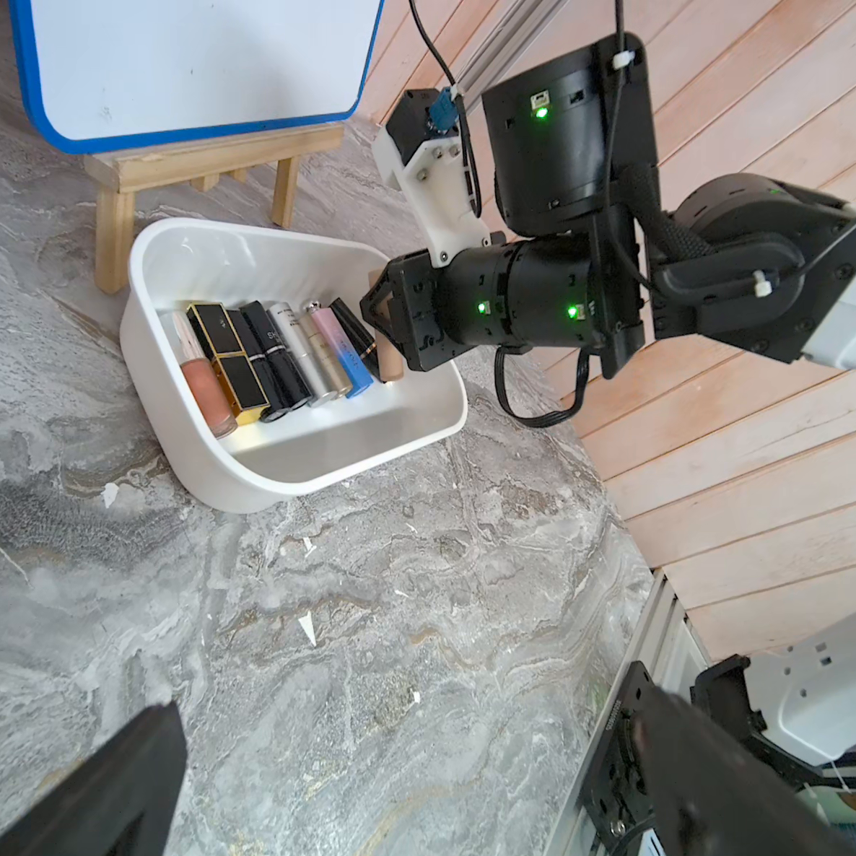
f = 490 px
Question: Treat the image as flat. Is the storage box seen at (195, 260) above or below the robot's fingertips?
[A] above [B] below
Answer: A

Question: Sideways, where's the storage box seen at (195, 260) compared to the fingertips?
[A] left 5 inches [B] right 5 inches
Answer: A

